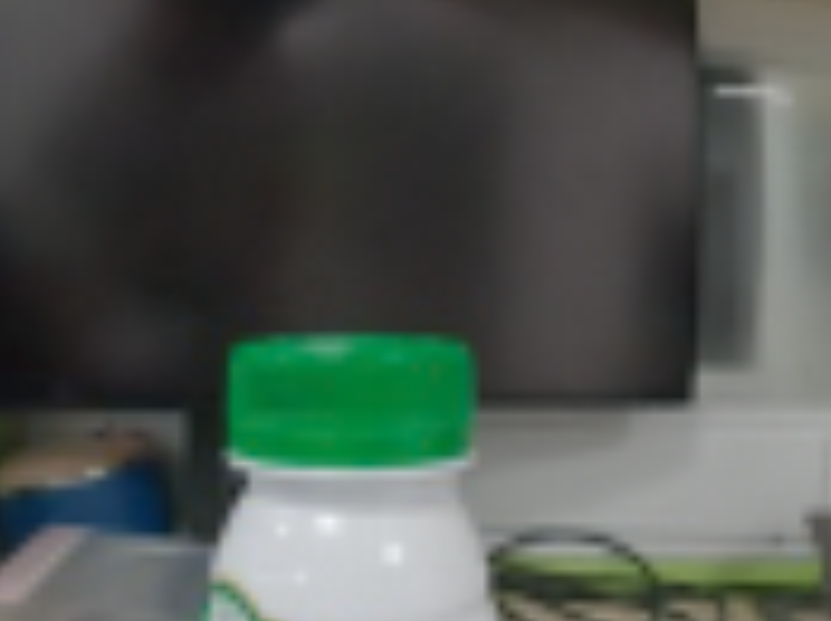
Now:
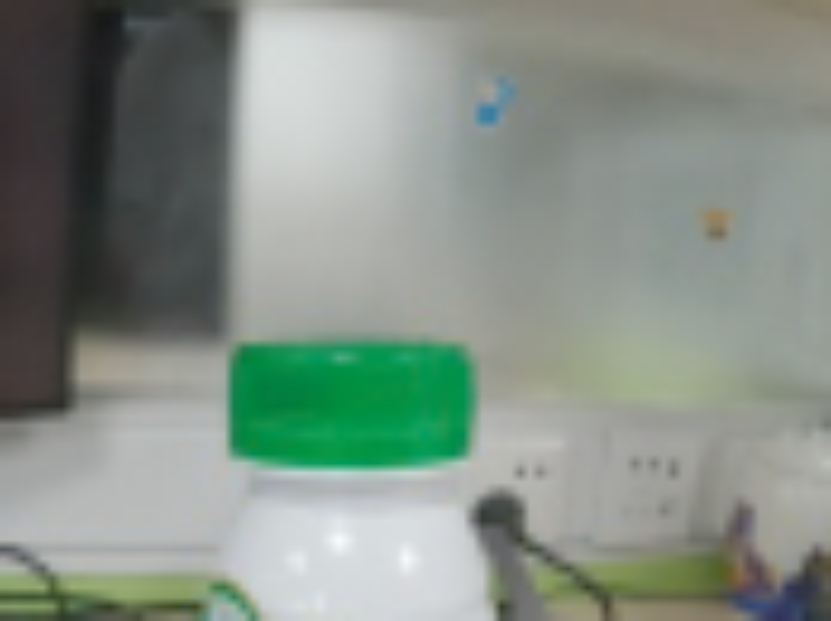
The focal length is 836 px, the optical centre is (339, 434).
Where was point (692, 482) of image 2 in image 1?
out of view
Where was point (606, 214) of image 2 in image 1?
out of view
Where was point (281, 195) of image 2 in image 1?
[819, 235]
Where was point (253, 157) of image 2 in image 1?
[797, 202]
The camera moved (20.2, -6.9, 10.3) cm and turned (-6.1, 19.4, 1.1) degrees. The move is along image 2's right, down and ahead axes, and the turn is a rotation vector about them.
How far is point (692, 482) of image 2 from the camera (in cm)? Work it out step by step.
Same point in image 1: out of view, so can't triangulate
Depth by eye: about 60.6 cm
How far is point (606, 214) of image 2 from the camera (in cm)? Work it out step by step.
Same point in image 1: out of view, so can't triangulate
Depth by eye: about 57.2 cm
